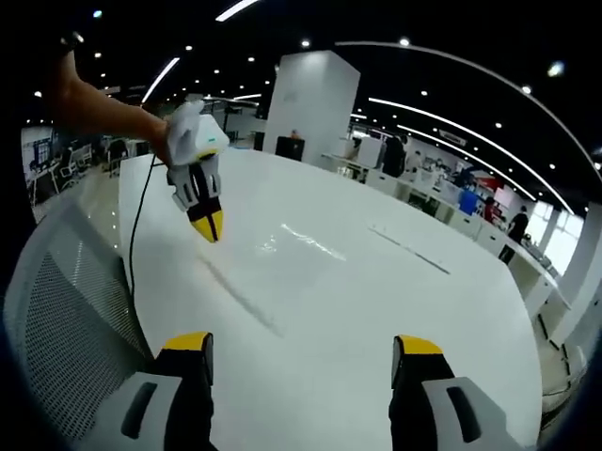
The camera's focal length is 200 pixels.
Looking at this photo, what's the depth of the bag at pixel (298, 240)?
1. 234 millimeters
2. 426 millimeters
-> 2. 426 millimeters
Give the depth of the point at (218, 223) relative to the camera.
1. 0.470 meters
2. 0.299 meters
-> 2. 0.299 meters
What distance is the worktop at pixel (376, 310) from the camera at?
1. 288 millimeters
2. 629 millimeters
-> 1. 288 millimeters
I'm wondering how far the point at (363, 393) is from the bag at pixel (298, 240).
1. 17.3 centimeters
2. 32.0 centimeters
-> 2. 32.0 centimeters
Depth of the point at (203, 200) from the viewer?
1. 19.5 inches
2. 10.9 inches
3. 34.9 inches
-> 2. 10.9 inches
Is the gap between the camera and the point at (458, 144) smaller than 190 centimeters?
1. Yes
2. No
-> 2. No
